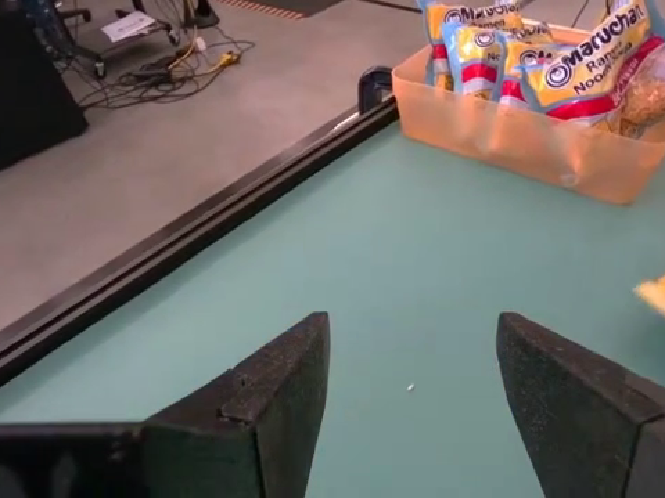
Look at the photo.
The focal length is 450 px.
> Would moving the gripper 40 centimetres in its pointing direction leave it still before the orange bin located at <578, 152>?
No.
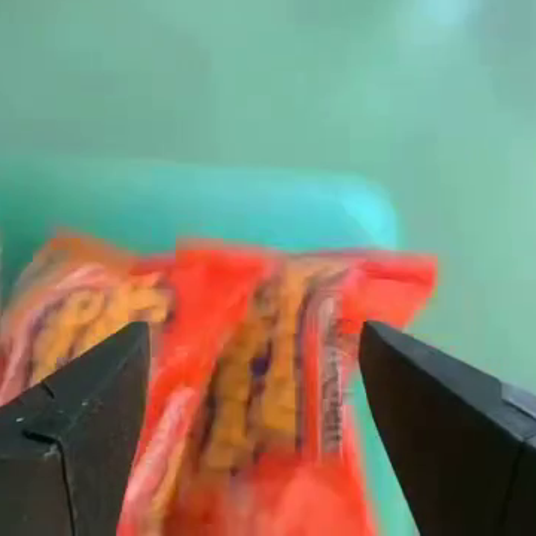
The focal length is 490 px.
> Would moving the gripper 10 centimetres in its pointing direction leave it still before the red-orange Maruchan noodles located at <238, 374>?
No.
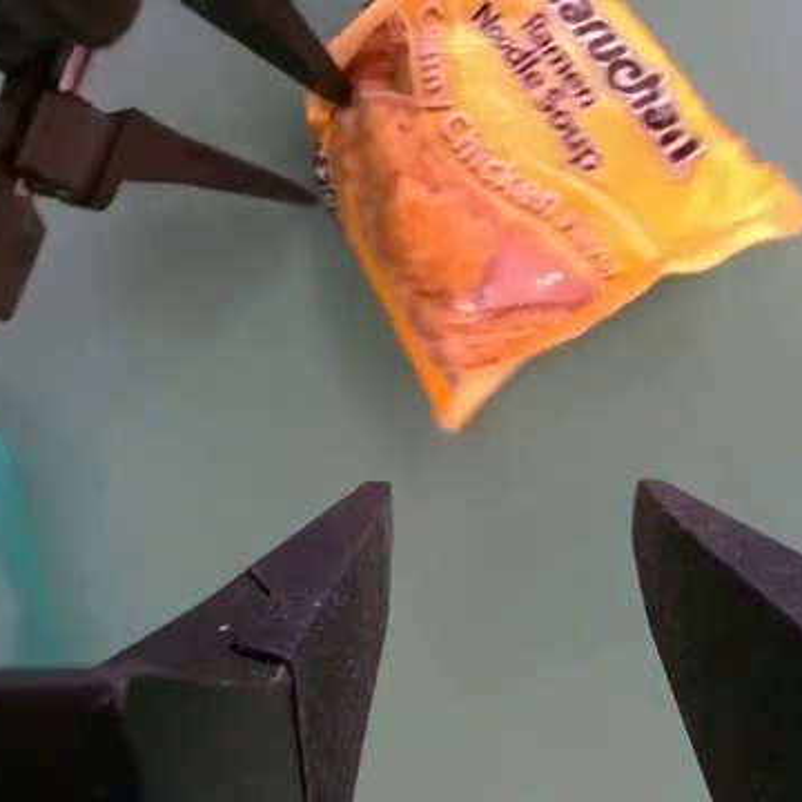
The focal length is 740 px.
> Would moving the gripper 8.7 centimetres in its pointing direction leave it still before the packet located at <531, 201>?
Yes.
